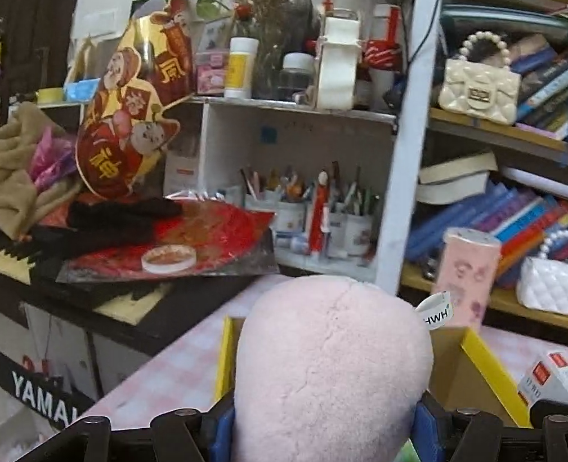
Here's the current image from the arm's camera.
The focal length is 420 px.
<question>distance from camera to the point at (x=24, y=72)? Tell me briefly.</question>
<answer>Looks like 138.2 cm.</answer>
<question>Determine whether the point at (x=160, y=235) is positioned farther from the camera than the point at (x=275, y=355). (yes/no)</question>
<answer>Yes</answer>
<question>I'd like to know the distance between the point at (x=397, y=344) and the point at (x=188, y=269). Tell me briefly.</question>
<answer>Roughly 53.6 cm in a straight line.</answer>
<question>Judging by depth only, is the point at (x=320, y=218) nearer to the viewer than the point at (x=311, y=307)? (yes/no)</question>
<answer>No</answer>
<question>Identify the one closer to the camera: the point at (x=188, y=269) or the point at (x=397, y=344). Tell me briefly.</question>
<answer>That would be the point at (x=397, y=344).</answer>
